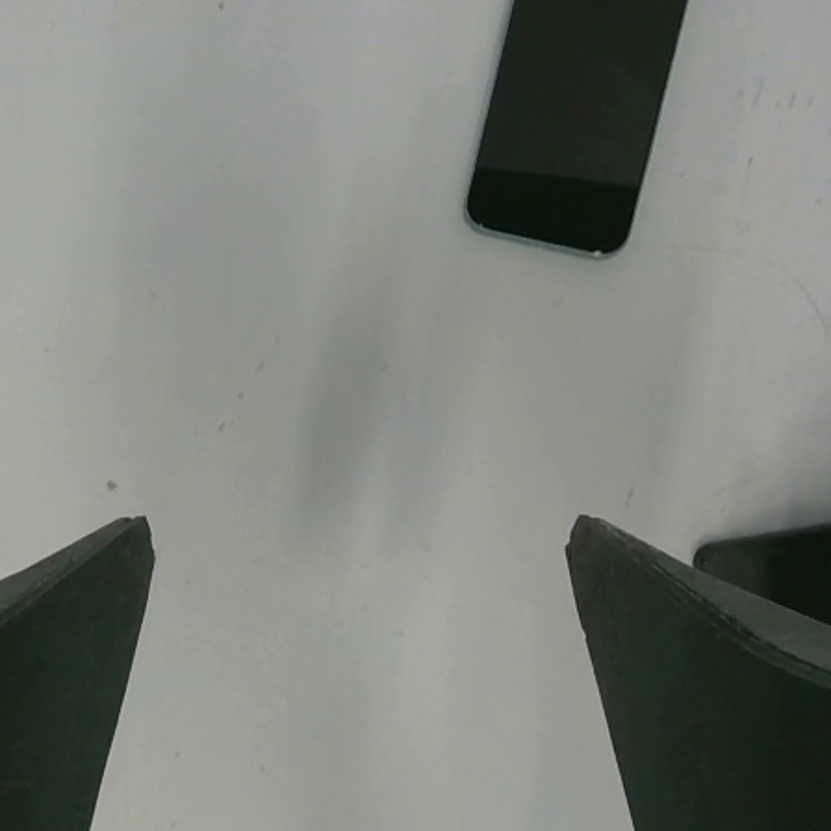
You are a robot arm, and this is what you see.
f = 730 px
Q: fingertips to the phone at (585, 63), forward component along the gripper's pointing direction only in centimeters? Tell me briefly.
A: Still 23.2 centimetres.
Q: Tell me which way, left or right, the TCP should go for the phone at (585, 63). Answer in a sentence.
A: It's right for the phone at (585, 63).
